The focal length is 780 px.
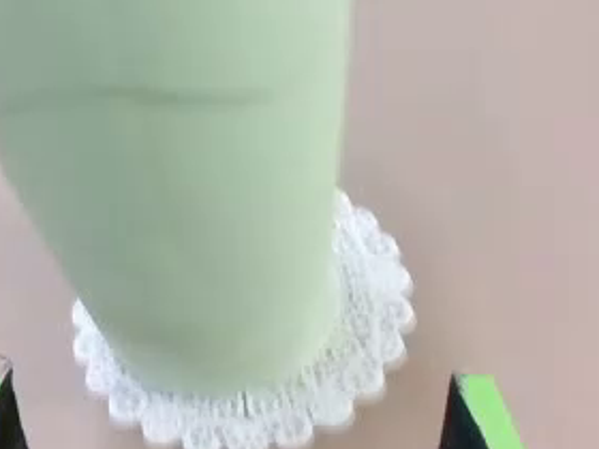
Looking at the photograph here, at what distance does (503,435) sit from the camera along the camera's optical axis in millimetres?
116

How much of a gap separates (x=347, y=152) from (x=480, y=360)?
0.086 m

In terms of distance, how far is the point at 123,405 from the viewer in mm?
202

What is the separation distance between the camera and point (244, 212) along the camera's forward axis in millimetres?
138

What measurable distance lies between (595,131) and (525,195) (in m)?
0.042

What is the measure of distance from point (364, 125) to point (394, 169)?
0.023 metres

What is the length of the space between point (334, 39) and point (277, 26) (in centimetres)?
1.9

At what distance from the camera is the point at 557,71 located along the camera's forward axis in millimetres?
278

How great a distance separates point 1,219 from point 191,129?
15.6cm

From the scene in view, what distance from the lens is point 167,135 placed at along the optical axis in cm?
11.6

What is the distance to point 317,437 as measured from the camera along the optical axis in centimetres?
19.5

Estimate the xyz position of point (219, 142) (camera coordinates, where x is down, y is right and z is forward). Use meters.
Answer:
(-0.013, -0.013, 0.121)

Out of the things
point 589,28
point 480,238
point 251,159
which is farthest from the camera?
point 589,28

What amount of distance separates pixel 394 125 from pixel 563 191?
0.062 metres

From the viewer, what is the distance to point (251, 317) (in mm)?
169

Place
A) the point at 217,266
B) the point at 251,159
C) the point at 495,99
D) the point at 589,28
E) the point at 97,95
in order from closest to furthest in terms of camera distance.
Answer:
the point at 97,95 → the point at 251,159 → the point at 217,266 → the point at 495,99 → the point at 589,28

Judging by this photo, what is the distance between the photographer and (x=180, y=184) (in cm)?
12.7

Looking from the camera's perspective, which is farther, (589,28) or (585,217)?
(589,28)

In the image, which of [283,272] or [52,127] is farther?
[283,272]

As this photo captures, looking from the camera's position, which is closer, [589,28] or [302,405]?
[302,405]

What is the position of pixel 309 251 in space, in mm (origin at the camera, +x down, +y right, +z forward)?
(6, 2, 166)

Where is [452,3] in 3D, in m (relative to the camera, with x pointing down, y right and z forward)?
(-0.090, 0.064, 0.308)

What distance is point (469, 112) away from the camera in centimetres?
26.6
